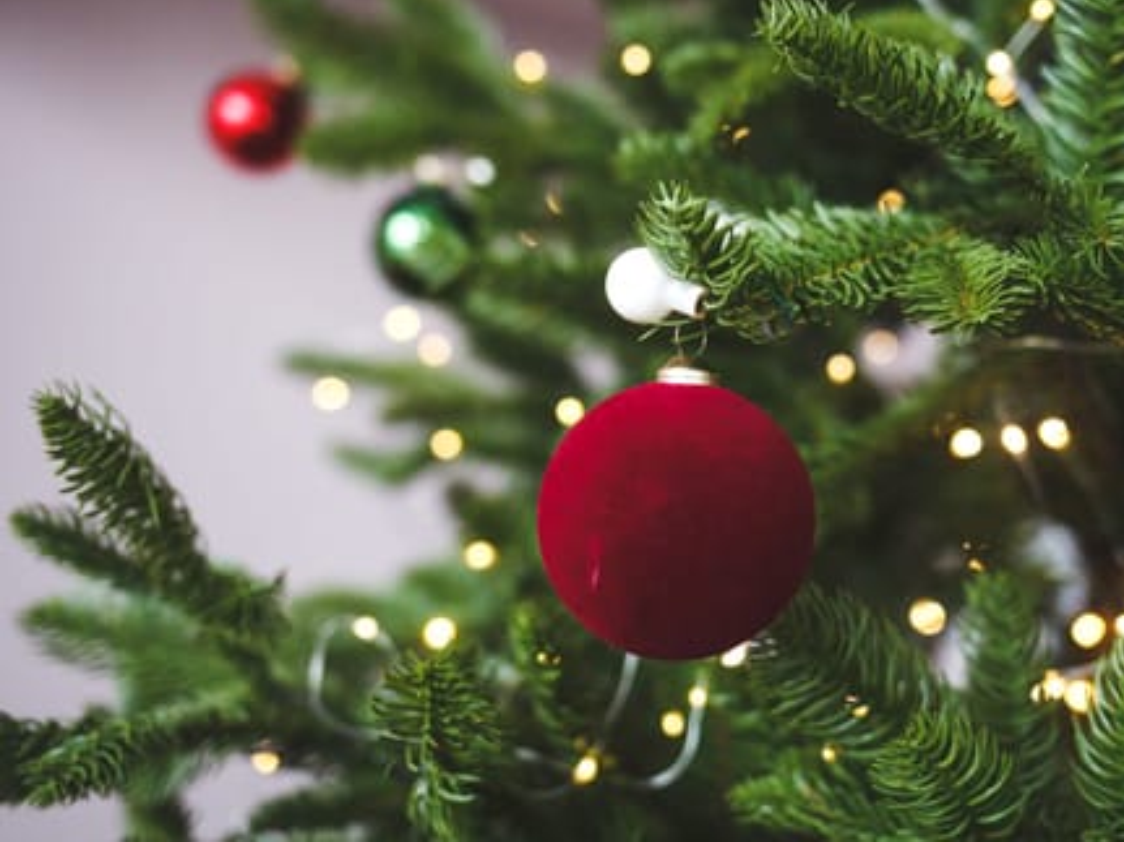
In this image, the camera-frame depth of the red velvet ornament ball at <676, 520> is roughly 44.3 cm.
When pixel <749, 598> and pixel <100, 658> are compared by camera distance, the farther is pixel <100, 658>.
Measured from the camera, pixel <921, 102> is 44.5 cm away.
